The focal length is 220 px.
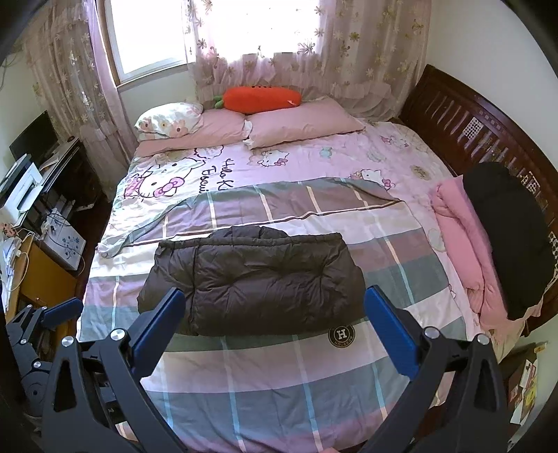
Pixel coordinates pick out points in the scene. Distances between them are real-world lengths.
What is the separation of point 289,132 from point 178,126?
0.618m

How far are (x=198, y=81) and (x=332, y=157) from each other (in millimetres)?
962

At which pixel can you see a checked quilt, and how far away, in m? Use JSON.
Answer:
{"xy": [265, 376], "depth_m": 0.473}

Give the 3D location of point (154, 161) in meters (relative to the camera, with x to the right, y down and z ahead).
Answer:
(-0.688, -0.400, 1.017)

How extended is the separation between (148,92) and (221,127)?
0.662 meters

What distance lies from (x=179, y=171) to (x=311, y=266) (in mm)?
818

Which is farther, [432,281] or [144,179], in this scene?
[144,179]

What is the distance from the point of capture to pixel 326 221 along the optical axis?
2.526 ft

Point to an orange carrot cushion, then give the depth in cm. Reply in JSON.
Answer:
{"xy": [262, 99], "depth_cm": 110.1}

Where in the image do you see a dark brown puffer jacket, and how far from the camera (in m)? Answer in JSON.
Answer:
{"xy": [251, 282], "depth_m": 0.516}

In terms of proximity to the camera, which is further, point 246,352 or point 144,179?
point 144,179

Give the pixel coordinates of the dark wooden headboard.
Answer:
(471,125)

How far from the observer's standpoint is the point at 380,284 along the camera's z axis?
62.3cm

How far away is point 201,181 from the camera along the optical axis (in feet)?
2.990

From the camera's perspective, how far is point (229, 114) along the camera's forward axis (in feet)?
3.663

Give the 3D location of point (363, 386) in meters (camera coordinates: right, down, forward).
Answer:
(0.246, 0.432, 0.440)

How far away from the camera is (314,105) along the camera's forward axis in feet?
3.809

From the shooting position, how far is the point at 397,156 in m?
1.071

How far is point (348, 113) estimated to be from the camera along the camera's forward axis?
1.216 metres

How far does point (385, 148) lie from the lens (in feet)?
3.646

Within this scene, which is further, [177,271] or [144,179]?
[144,179]
